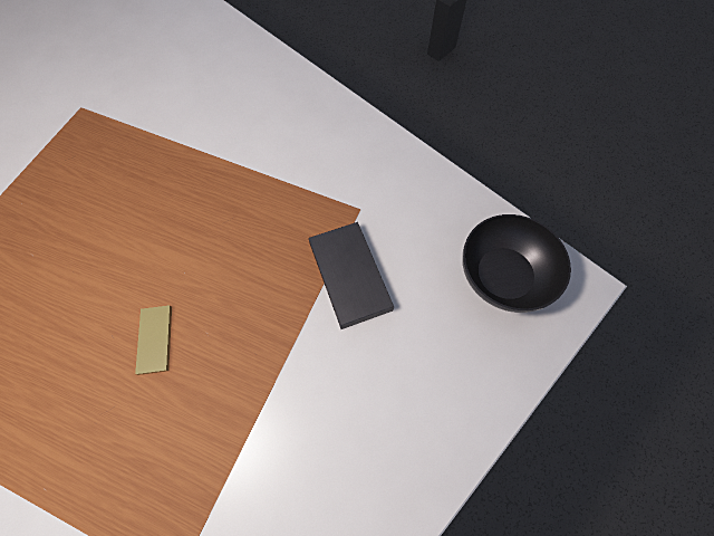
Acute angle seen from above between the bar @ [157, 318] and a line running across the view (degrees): 82
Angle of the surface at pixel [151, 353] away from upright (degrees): 90
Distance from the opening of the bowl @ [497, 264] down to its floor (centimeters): 3.5
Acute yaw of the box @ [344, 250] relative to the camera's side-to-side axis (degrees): 70
